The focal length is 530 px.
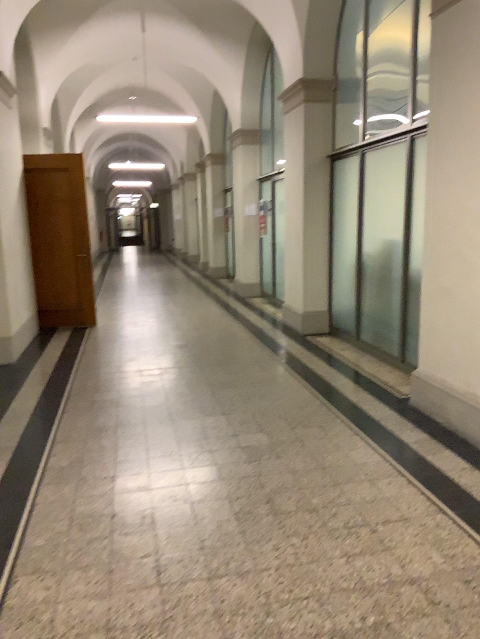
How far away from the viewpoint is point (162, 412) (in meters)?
4.06

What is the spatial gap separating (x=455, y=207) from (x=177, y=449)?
2495 mm

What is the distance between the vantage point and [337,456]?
3299 mm

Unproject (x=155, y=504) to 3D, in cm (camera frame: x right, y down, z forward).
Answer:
(-44, 100, 277)

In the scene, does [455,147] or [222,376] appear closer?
[455,147]

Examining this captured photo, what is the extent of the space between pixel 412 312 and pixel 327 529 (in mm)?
2064

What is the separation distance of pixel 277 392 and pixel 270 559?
87.9 inches

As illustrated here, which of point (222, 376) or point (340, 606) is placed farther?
point (222, 376)

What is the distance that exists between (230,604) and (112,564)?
0.57 m

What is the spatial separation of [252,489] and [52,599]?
117 cm

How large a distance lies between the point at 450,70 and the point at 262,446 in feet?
9.06

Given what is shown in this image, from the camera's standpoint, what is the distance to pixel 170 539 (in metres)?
2.47

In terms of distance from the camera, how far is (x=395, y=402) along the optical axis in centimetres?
422

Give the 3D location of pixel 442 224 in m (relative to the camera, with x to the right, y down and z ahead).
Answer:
(1.44, -0.62, 3.76)

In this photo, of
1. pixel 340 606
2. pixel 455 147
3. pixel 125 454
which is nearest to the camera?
pixel 340 606

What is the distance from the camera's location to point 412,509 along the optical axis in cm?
269

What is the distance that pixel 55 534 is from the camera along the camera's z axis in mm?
2523

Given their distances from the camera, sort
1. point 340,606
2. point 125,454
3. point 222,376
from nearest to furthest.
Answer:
point 340,606, point 125,454, point 222,376

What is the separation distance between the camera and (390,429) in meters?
3.67

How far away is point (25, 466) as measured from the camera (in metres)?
3.22

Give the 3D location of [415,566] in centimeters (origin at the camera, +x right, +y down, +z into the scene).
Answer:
(74, 107, 224)

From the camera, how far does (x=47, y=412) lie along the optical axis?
13.6ft
